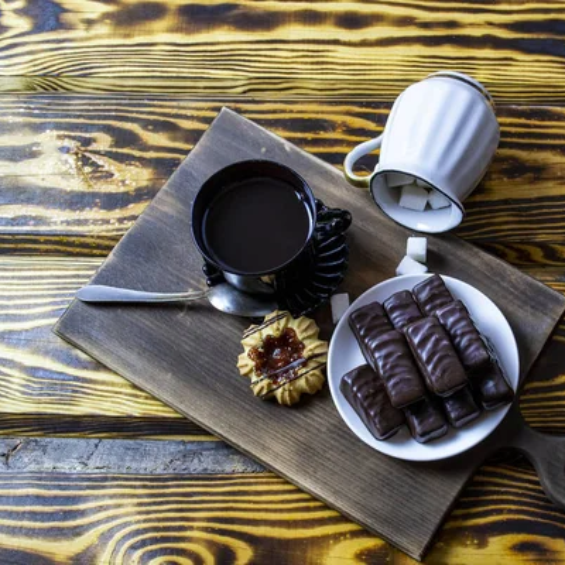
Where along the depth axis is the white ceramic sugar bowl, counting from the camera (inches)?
32.7 inches

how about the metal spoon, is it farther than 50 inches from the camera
No

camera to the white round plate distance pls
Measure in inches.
33.2 inches

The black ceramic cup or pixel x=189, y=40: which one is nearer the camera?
The black ceramic cup

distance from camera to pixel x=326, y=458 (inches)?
33.0 inches

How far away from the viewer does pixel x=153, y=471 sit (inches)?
34.2 inches

